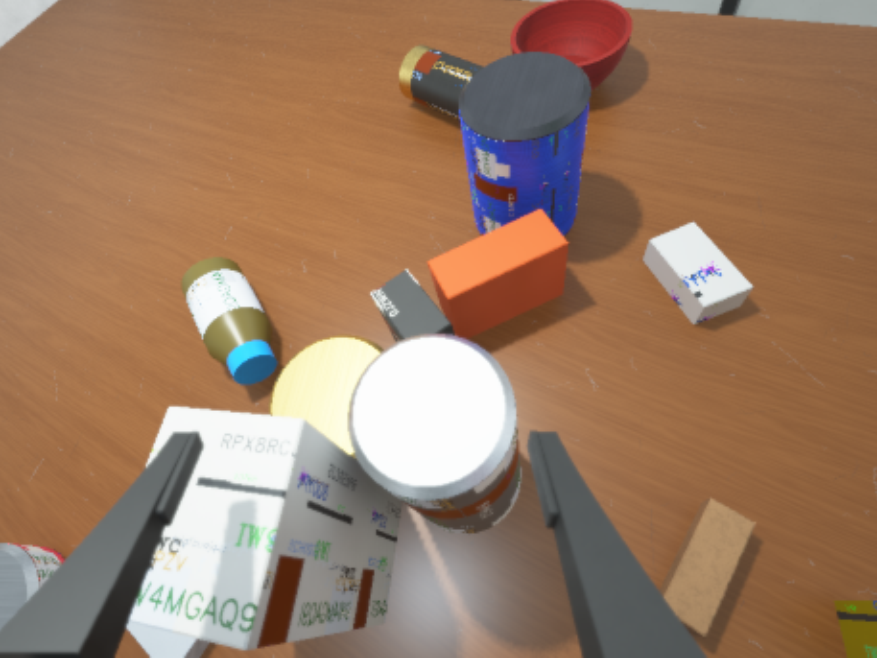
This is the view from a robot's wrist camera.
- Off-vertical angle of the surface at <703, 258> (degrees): 90°
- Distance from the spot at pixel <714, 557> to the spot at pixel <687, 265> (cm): 16 centimetres
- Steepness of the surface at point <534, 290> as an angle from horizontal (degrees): 90°
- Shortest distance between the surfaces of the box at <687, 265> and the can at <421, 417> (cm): 13 centimetres
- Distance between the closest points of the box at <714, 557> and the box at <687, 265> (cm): 10 centimetres
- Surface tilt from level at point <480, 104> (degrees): 0°
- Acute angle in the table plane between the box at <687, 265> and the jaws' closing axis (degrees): 71°
